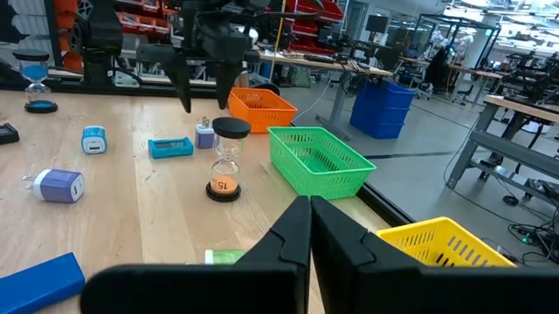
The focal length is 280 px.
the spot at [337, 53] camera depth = 3274 mm
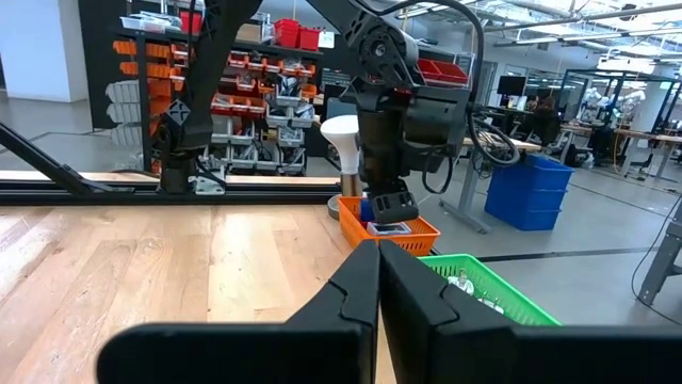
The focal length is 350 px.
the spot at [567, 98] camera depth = 4836 mm
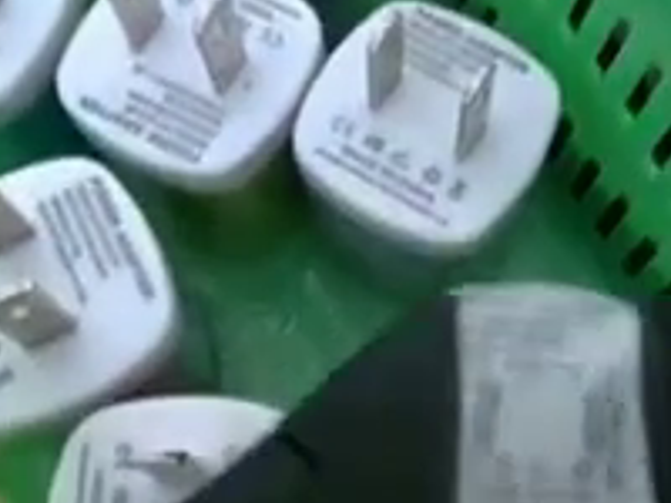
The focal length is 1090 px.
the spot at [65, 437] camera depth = 134 mm
